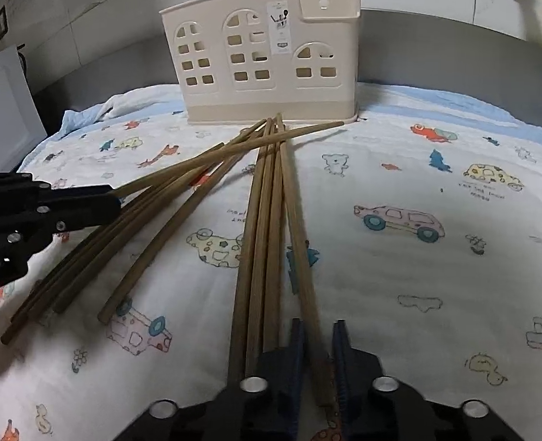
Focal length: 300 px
I'd like the distance from the camera to the point at (273,186).
[A] 108 millimetres
[B] 681 millimetres
[C] 368 millimetres
[D] 199 millimetres
[D] 199 millimetres
How much deeper does the point at (269,161) sit in the image than the point at (519,302)?
[A] 68 millimetres
[B] 189 millimetres
[C] 113 millimetres
[C] 113 millimetres
From the point at (269,161), how far is the point at (273,186)?
[A] 55 millimetres
[B] 93 millimetres
[C] 19 millimetres
[D] 32 millimetres
[D] 32 millimetres
Which one is deeper in the image, the point at (457,40) or the point at (445,317)?
[A] the point at (445,317)
[B] the point at (457,40)
[B] the point at (457,40)
